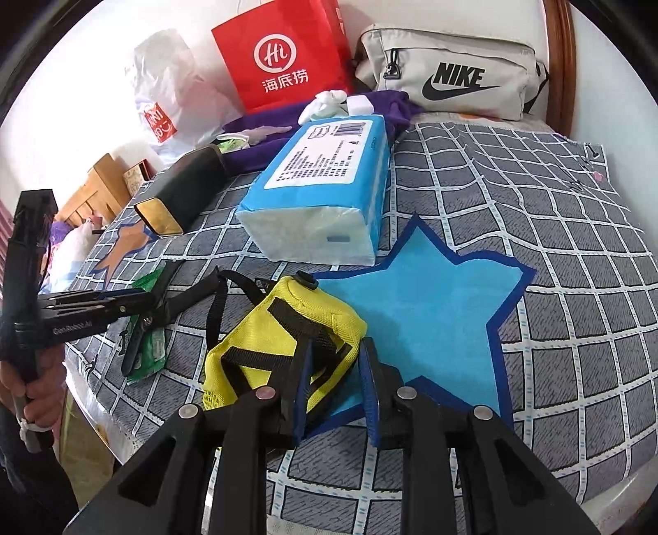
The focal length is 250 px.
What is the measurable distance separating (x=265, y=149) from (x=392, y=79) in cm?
26.6

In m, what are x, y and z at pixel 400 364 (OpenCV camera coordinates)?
(0.035, 0.045, 0.127)

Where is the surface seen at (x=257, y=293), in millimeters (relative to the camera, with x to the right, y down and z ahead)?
(-52, 9, 165)

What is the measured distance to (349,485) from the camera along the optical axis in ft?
0.305

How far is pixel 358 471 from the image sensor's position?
97 mm

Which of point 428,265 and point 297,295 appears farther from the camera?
point 428,265

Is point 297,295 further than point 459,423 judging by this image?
Yes

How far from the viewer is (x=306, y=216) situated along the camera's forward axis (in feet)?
0.490

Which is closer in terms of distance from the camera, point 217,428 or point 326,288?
point 217,428

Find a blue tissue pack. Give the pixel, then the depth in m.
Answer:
[321, 181], 0.152 m

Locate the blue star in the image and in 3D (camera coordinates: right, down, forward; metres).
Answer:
[432, 321], at (0.056, 0.024, 0.136)

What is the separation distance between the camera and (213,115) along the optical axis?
40.6 centimetres

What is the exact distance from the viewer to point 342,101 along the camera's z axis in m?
0.308

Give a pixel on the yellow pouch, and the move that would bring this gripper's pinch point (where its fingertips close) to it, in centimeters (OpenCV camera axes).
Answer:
[280, 329], offset (-3.2, -0.8, 1.3)

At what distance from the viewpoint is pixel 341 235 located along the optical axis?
156mm

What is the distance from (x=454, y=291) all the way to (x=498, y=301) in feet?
0.096

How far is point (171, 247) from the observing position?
0.830ft

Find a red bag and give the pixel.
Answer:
(284, 58)

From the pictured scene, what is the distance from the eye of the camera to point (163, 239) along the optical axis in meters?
0.275

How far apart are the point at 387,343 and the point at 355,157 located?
0.409ft

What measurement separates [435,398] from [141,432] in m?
0.207
